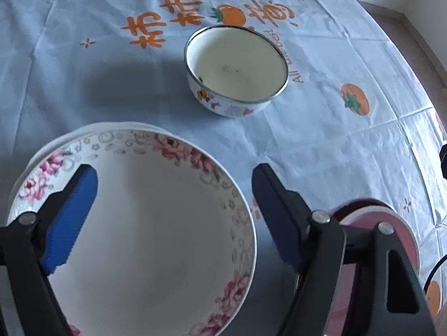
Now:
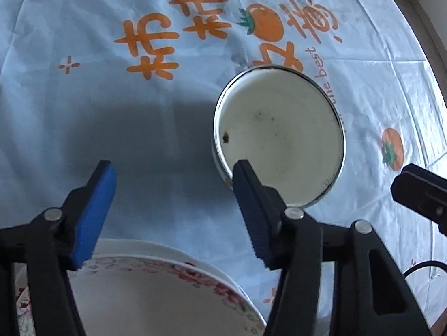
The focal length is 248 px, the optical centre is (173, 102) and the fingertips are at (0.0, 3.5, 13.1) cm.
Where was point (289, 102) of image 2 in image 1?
[245, 52]
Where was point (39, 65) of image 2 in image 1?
[64, 44]
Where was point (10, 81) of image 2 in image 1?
[42, 54]
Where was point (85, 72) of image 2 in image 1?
[99, 46]
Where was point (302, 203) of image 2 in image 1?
[252, 100]
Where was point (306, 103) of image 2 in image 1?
[257, 51]
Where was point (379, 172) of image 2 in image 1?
[342, 113]
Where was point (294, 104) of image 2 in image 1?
[249, 53]
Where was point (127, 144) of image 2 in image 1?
[127, 85]
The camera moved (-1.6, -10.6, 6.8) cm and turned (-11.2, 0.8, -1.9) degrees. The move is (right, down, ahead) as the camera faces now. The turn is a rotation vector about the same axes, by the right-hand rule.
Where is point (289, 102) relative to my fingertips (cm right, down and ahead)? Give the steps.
Same point in image 1: (245, 52)
Lens distortion: large, but it has little effect on this depth
Without the rotation = (245, 52) rotated by (11.2, -0.8, 1.9) degrees = (248, 2)
Shift in y = 2 - 102 = -100 px
Pixels from centre = 2 - 102 = -100 px
Depth = (focal length * move down - pixels from centre * move ahead) / shift = (248 * (-10.6) - (-100) * 6.8) / (-100) = (-2628.8 - (-680)) / (-100) = -1948.8 / (-100) = 19.5 cm
Right of the camera: about 9.9 cm
Down from the camera: about 0.0 cm
From the fingertips = (right, down, depth) - fingertips = (9.9, 0.0, 19.5) - (0.0, 3.5, 13.1) = (9.9, -3.5, 6.4) cm
If I closed now, would that point be between the fingertips? no
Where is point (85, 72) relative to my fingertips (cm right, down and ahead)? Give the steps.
Same point in image 1: (99, 46)
Lens distortion: small
Without the rotation = (99, 46) rotated by (11.2, -0.8, 1.9) degrees = (93, -11)
Shift in y = -11 - 72 = -83 px
Pixels from centre = -11 - 102 = -113 px
Depth = (focal length * move down - pixels from centre * move ahead) / shift = (248 * (-10.6) - (-113) * 6.8) / (-83) = (-2628.8 - (-768.4)) / (-83) = -1860.4 / (-83) = 22.4 cm
Right of the camera: about -8.3 cm
Down from the camera: about -2.8 cm
From the fingertips = (right, down, depth) - fingertips = (-8.3, -2.8, 22.4) - (0.0, 3.5, 13.1) = (-8.3, -6.3, 9.3) cm
If I closed now, would that point be between the fingertips? no
